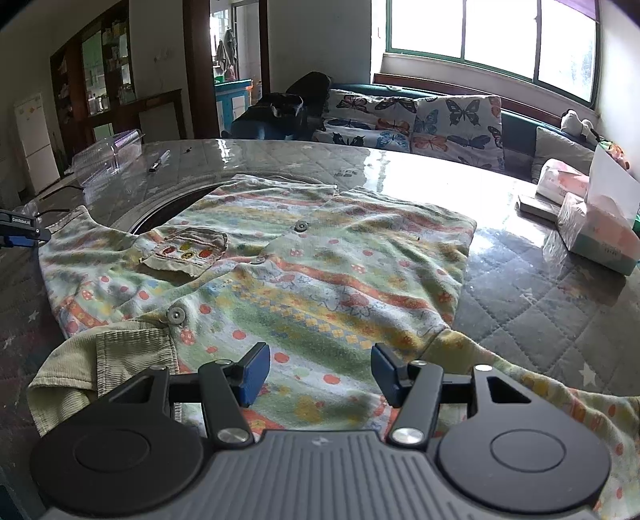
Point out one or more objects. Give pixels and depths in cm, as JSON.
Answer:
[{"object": "chest pocket", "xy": [187, 251], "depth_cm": 27.4}]

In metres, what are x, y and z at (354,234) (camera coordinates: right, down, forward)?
(0.033, -0.043, 0.286)

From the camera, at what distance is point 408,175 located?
42.8cm

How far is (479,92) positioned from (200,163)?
221.9cm

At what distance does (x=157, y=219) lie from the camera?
0.339m

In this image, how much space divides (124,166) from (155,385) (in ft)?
2.160

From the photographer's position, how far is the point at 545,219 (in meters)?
0.342

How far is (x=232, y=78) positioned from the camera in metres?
3.328

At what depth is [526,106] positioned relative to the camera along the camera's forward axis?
1.528 m

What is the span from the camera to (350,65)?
1.670 metres

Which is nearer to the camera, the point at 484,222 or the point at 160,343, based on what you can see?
the point at 160,343

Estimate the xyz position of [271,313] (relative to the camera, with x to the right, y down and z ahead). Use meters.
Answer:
(-0.035, 0.024, 0.206)

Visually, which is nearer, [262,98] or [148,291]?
[148,291]

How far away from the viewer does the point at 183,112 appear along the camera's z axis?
2.278 metres

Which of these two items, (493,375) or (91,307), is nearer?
(493,375)

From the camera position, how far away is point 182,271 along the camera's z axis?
0.806 ft

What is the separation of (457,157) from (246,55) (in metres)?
3.598

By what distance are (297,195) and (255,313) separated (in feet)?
0.688
